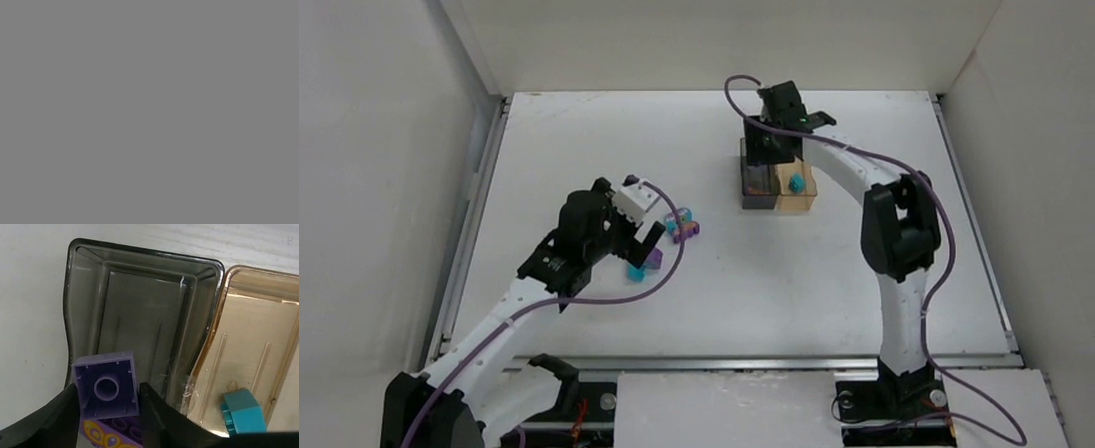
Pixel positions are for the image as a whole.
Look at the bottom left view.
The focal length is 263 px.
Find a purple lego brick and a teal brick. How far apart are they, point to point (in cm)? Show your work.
Purple lego brick: pixel (106, 386), depth ≈ 14.5 cm
Teal brick: pixel (244, 413), depth ≈ 17.5 cm
Gap in the image plane ≈ 9.4 cm
Depth gap = 17.5 - 14.5 = 3.0 cm
Straight-line distance = √(gap in the image plane² + depth gap²) = √(9.4² + 3.0²) = 9.9 cm
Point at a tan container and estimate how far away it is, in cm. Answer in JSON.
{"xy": [264, 326], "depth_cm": 18.9}
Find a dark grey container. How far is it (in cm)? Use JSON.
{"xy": [144, 256], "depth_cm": 13.3}
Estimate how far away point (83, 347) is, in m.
0.205
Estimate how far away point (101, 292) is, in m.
0.201
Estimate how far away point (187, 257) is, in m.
0.128
